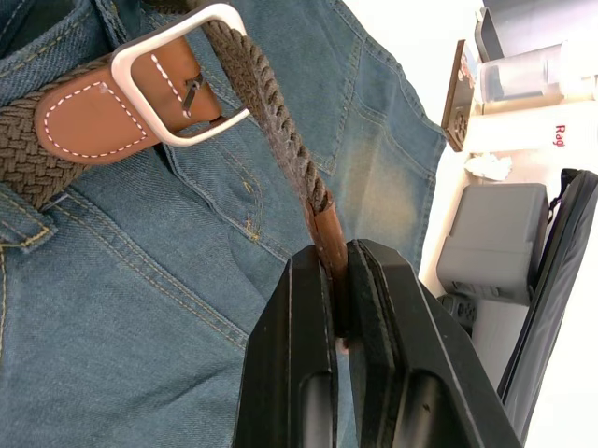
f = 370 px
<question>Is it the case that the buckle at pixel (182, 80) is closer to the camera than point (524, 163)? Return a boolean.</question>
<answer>true</answer>
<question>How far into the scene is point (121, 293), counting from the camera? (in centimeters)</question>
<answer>Maybe 17 cm.</answer>
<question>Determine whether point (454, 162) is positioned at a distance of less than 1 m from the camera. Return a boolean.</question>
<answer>true</answer>
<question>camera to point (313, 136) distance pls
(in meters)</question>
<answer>Approximately 0.28 m.</answer>
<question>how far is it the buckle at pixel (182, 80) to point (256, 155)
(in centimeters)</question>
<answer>Close to 11 cm.</answer>
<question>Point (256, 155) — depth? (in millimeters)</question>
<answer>Maybe 235 mm.</answer>
